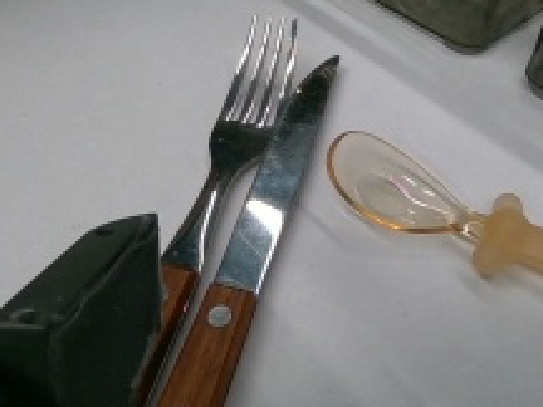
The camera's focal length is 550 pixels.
| distance to the knife at pixel 280,172 minus distance to the spot at 302,327 | 2.8 cm |
| distance to the spot at 114,116 minus distance to the spot at 496,252 | 5.5 cm |
| distance to the spot at 79,74 minus distance to the spot at 270,393 | 8.5 cm |
| the fork at pixel 247,101 depth | 20.1 cm |
| sensor-to-spot at 33,86 distance | 21.6 cm |
| the spot at 333,46 distance to camera | 22.1 cm |
